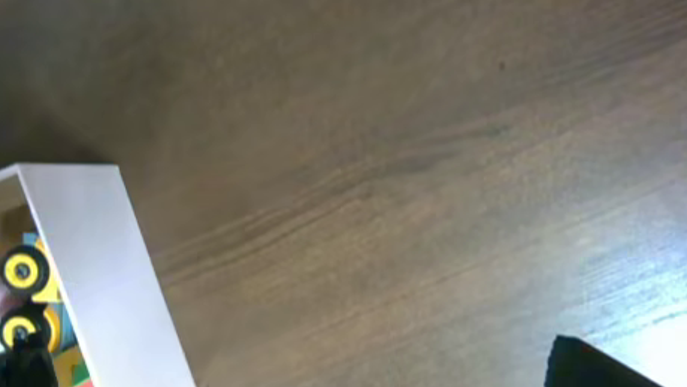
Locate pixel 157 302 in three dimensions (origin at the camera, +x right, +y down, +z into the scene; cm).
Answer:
(-14.1, 8.2, 35.3)

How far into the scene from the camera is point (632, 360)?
32.8 centimetres

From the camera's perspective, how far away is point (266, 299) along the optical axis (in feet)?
1.152

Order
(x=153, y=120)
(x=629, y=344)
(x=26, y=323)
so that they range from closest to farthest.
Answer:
(x=26, y=323) < (x=629, y=344) < (x=153, y=120)

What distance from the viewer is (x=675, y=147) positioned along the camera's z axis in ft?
1.054

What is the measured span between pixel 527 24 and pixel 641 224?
0.477 feet

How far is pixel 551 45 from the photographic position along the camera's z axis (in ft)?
1.070

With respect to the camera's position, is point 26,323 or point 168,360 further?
point 168,360

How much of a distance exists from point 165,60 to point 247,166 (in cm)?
10.4

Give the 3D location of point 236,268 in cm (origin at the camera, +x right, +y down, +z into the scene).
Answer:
(-8.0, 5.5, 35.3)

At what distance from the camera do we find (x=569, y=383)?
0.091 m

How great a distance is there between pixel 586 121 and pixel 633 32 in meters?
0.061

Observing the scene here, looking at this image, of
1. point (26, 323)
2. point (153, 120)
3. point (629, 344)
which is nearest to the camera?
point (26, 323)

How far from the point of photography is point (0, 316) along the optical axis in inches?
12.88

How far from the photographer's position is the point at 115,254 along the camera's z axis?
0.323 m

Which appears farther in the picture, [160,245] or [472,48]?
[160,245]

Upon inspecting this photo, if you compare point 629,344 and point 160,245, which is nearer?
point 629,344

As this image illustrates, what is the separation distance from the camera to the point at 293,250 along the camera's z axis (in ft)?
1.142

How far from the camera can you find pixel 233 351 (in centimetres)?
35.5

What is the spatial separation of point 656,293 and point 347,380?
20.6 cm

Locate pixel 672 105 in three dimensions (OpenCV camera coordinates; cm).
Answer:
(20.1, -5.4, 32.1)

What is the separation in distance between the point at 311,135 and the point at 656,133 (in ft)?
0.713

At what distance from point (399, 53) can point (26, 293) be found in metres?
0.301
